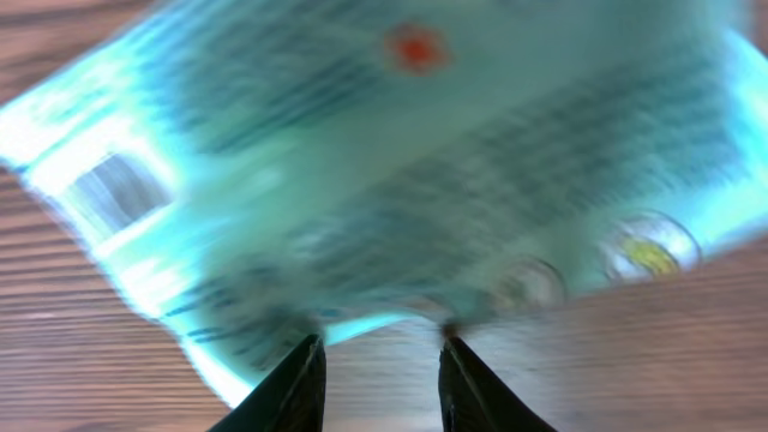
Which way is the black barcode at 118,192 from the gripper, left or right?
The black barcode at 118,192? left.
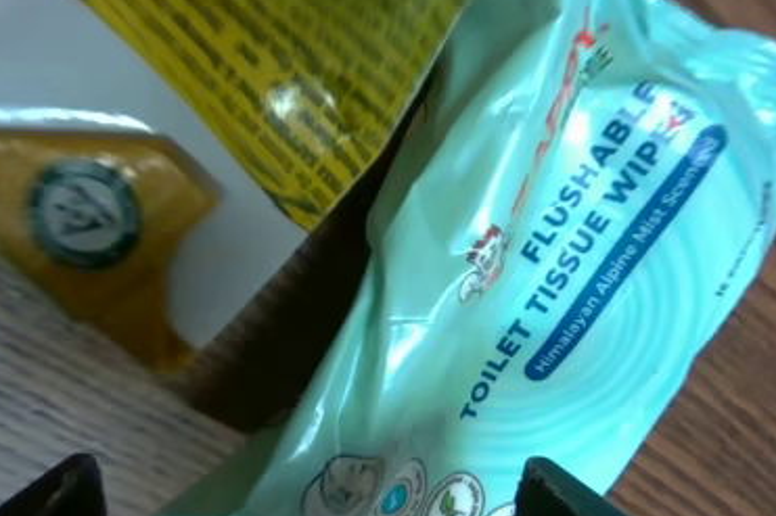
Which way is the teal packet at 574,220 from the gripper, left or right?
The teal packet at 574,220? right.
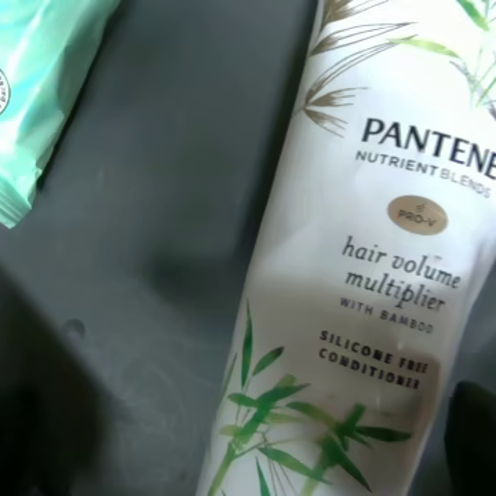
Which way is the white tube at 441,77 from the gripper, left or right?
The white tube at 441,77? right.
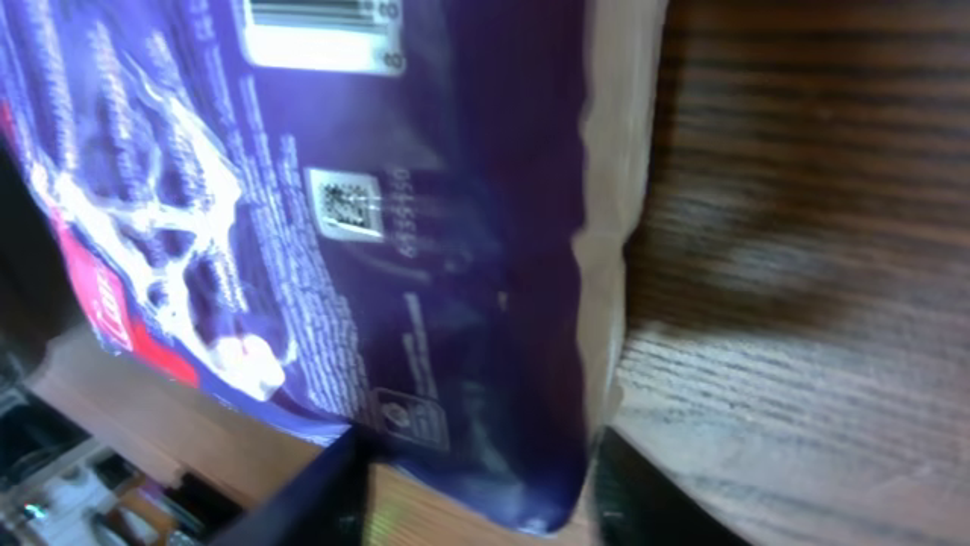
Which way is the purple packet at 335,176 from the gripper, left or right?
The purple packet at 335,176? left.
